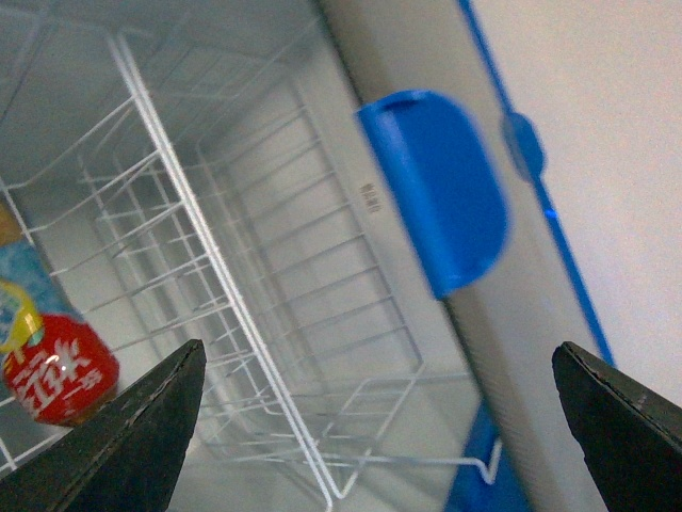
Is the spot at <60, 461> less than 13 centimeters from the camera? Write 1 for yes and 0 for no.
1
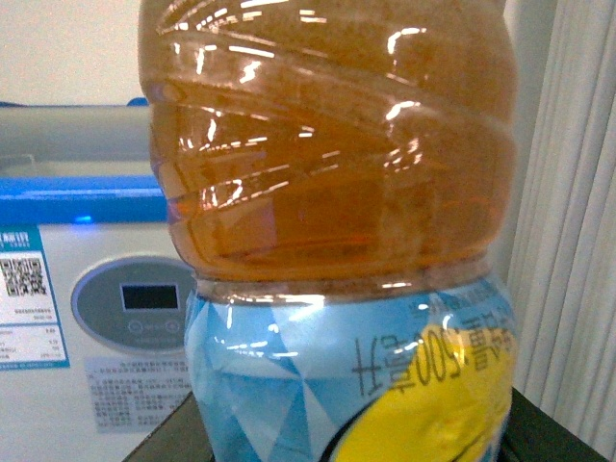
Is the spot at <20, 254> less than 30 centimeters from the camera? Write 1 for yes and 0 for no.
1
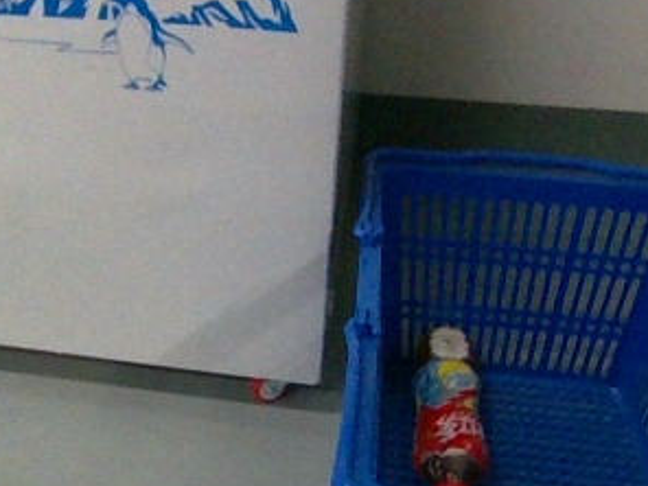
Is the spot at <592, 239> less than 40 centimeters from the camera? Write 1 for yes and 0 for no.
0
